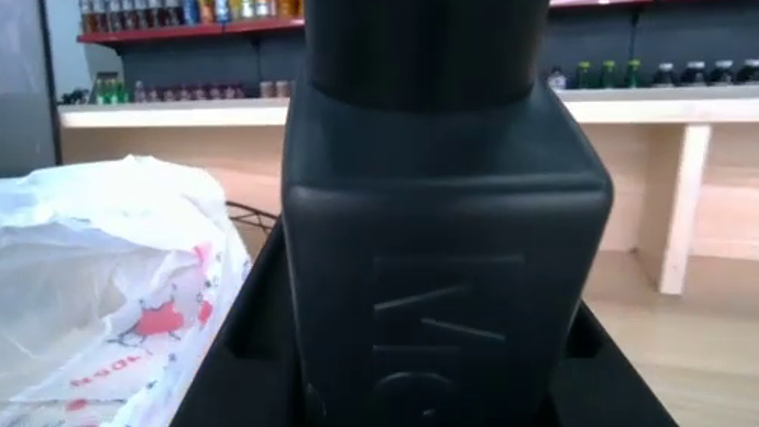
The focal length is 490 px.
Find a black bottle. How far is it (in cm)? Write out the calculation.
Pixel: (448, 184)
Endpoints: (283, 202), (610, 202)
Span in pixels = 610 − 283 = 327 px
Physical span ≈ 3.6 cm
Distance from the camera = focal length × physical span ÷ span in pixels = 490 × 3.6 ÷ 327 = 5.4 cm
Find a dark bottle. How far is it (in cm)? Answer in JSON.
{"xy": [661, 75], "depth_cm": 168.6}
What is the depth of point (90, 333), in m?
0.444
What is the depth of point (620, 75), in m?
1.727
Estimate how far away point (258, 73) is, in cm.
220.3
